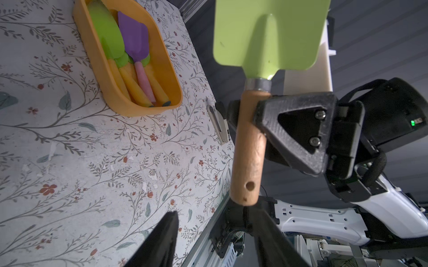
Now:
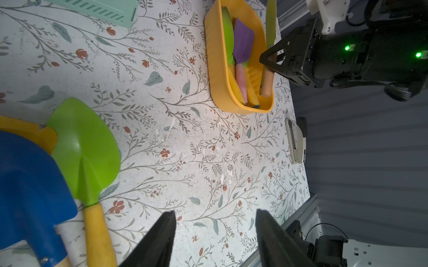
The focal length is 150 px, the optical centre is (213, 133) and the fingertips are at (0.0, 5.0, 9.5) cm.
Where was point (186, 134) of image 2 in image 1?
[79, 157]
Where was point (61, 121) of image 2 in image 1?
out of view
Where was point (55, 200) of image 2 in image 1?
out of view
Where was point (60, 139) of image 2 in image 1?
out of view
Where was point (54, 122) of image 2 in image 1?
out of view
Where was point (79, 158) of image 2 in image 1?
out of view
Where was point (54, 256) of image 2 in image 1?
out of view
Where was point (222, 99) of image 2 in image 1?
[120, 105]
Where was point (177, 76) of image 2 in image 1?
[44, 91]
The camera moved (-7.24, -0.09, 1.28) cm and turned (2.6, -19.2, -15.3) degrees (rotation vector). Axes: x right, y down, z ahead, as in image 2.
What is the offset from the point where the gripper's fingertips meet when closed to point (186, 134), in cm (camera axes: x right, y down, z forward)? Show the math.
In image 1: (79, 157)
Lens distortion: small
Corrected for the turn = (79, 157) rotated by (-2.6, 19.2, 15.3) degrees = (148, 135)
Shift in x = 148 − 186 = -38 px
Pixels from centre = 148 − 213 = -65 px
Depth = (focal length × move right − pixels from centre × move ahead) / shift = (150 × (-7.24) − (-65) × 1.28) / (-38) = (-1086 − (-83.2)) / (-38) = -1002.8 / (-38) = 26.4 cm
Right of the camera = (x − centre x) × depth / focal length = (186 − 213) × 26.4 / 150 = -4.8 cm
Down from the camera = (y − centre y) × depth / focal length = (134 − 133) × 26.4 / 150 = 0.2 cm
From the fingertips = (right, down, depth) − fingertips = (-4.8, 0.2, 26.4) − (0.0, 5.0, 9.5) = (-4.8, -4.8, 16.9) cm
Between the fingers? no
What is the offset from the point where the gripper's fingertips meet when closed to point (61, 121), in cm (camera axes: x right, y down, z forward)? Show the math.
In image 1: out of view, so can't triangulate
Depth ≈ 15.6 cm
Right of the camera = (x − centre x) × depth / focal length = (61 − 213) × 15.6 / 150 = -15.8 cm
Down from the camera = (y − centre y) × depth / focal length = (121 − 133) × 15.6 / 150 = -1.2 cm
From the fingertips = (right, down, depth) − fingertips = (-15.8, -1.2, 15.6) − (0.0, 5.0, 9.5) = (-15.8, -6.2, 6.1) cm
Between the fingers? no
